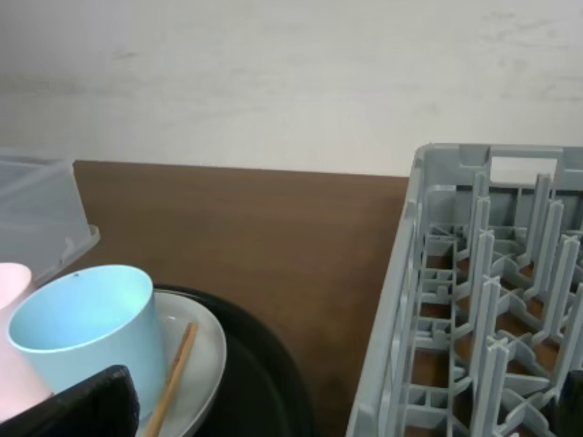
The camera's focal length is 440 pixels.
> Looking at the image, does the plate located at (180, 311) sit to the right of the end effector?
no
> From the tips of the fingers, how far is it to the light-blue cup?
25.0 cm
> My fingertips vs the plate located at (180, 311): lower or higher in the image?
lower
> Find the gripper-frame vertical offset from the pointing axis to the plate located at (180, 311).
14.0 cm down
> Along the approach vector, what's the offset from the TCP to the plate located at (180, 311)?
22.8 cm
